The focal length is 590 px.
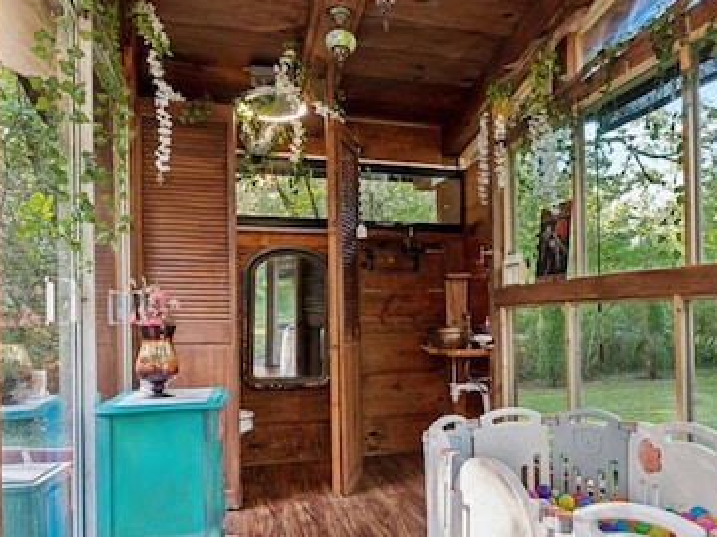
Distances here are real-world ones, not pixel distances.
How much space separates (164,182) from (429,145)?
2234 mm

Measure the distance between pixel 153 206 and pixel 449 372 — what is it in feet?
8.52

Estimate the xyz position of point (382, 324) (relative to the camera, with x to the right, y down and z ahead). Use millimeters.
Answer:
(223, 479, 4937)

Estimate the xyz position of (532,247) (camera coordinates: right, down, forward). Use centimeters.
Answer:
(106, -12, 348)

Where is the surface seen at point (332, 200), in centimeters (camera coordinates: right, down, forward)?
(-13, -43, 395)

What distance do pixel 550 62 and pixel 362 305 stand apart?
250 cm

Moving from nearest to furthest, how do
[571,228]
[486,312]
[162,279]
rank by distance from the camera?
[571,228] < [162,279] < [486,312]

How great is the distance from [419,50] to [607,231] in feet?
6.03

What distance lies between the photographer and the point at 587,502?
2133mm

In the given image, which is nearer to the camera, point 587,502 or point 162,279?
point 587,502

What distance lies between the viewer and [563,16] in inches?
117

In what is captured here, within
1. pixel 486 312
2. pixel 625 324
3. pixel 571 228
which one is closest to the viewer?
pixel 625 324

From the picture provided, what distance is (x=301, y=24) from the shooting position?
370 cm

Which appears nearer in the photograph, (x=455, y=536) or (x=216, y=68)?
(x=455, y=536)

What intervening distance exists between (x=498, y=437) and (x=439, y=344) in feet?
7.81

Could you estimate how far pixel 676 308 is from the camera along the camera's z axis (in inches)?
81.6

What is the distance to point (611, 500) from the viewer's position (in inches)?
83.1

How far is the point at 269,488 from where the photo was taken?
4053 mm

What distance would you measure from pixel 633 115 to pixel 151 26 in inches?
90.4

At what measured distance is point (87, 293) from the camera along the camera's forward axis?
2598mm

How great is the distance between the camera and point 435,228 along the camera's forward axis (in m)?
5.06

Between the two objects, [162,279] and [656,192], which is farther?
[162,279]

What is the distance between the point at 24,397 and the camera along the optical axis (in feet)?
6.58
